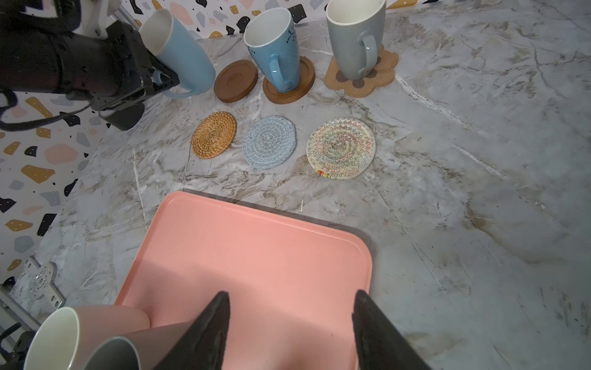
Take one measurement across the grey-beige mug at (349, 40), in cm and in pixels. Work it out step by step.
True span ≈ 7.4 cm
Edge pixels: (330, 40), (382, 40)
Span in the image = 382 - 330 = 52 px
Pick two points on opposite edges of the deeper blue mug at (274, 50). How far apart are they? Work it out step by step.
True span ≈ 7.9 cm
Edge pixels: (250, 55), (298, 47)
Span in the image = sqrt((298 - 250)^2 + (55 - 47)^2) = 49 px
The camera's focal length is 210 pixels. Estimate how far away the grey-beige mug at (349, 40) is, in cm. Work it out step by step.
Distance from the camera = focal length * true span / span in the image = 210 * 7.4 / 52 = 29.9 cm
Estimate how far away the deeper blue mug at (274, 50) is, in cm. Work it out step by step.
Distance from the camera = focal length * true span / span in the image = 210 * 7.9 / 49 = 33.9 cm
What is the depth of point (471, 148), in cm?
27.2
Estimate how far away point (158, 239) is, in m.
0.378
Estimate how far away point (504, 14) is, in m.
0.329
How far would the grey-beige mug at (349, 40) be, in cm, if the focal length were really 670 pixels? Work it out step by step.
Distance from the camera = focal length * true span / span in the image = 670 * 7.4 / 52 = 95.3 cm
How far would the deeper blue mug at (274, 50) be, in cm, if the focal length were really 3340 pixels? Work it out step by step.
Distance from the camera = focal length * true span / span in the image = 3340 * 7.9 / 49 = 538.5 cm
